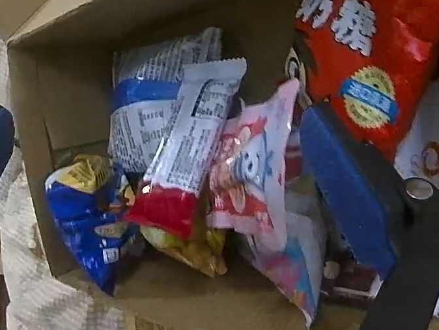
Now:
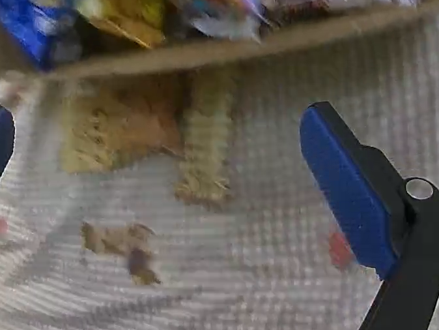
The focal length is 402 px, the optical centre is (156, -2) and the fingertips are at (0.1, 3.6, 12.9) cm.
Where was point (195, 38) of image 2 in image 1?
[256, 277]
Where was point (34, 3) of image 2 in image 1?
[97, 233]
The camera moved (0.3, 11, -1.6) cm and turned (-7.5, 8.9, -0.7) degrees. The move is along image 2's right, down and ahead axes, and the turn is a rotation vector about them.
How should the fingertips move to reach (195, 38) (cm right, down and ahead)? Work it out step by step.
Match in image 1: (256, 277)
Lens distortion: too large to triangulate
Depth ≈ 22.1 cm
Right of the camera = (x - centre x) × depth / focal length = (195 - 156) × 22.1 / 402 = 2.1 cm
Down from the camera = (y - centre y) × depth / focal length = (38 - (-2)) × 22.1 / 402 = 2.2 cm
Offset = (right, down, depth) - fingertips = (2.1, 2.2, 22.1) - (0.1, 3.6, 12.9) = (2.0, -1.4, 9.2) cm
Between the fingers? no
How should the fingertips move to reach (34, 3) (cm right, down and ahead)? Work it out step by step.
Match in image 1: (97, 233)
Lens distortion: too large to triangulate
Depth ≈ 23.4 cm
Right of the camera ≈ -7.3 cm
Down from the camera ≈ 0.3 cm
Offset = (right, down, depth) - fingertips = (-7.3, 0.3, 23.4) - (0.1, 3.6, 12.9) = (-7.4, -3.3, 10.5) cm
Between the fingers? no
